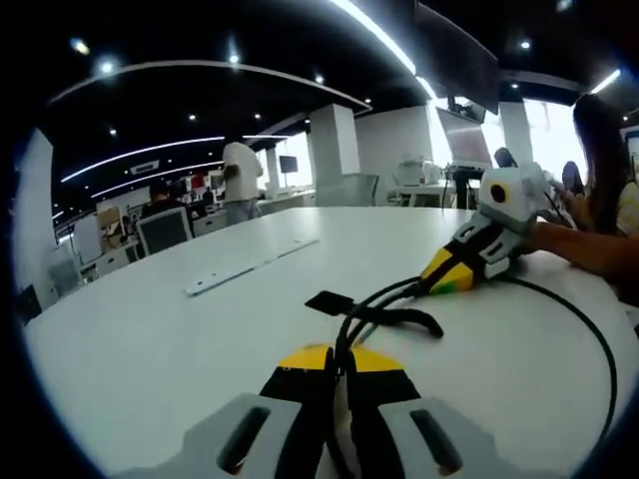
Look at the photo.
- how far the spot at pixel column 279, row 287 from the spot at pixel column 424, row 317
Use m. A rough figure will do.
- 0.18 metres
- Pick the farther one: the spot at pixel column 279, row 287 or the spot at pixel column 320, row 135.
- The spot at pixel column 320, row 135
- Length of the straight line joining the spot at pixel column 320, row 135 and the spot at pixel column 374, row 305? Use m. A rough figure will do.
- 4.16 metres
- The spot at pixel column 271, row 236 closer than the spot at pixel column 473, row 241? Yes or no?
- No
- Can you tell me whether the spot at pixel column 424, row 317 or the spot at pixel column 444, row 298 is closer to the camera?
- The spot at pixel column 424, row 317
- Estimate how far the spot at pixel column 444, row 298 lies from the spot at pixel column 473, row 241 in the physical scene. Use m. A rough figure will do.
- 0.08 metres
